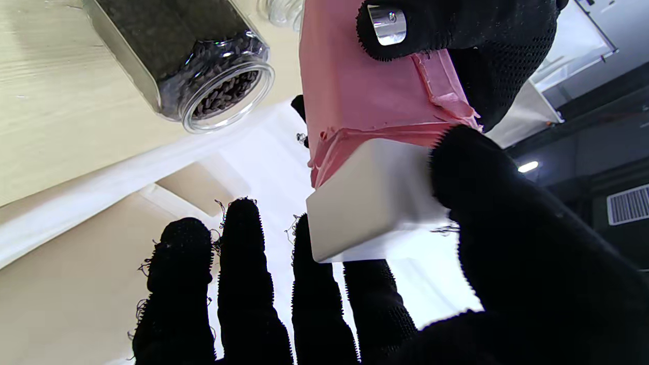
[request] Which is farther out, point [447, 193] or point [73, 139]?
[reply] Point [73, 139] is farther.
[request] What depth would a depth sensor at the camera report for point [134, 243]?
[reply] 45.2 centimetres from the camera.
[request] Which is closest to the camera between point [211, 190] and point [480, 164]?
[reply] That would be point [480, 164].
